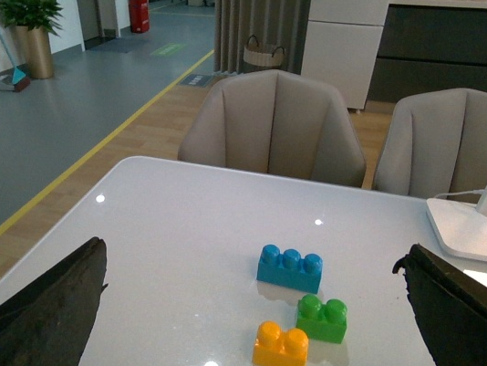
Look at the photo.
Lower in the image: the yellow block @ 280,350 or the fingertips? The yellow block @ 280,350
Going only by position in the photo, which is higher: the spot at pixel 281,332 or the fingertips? The fingertips
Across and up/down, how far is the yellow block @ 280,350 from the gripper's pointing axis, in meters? Right: 0.064 meters and down: 0.323 meters
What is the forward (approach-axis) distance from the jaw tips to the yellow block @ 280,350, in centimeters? 19.1 centimeters
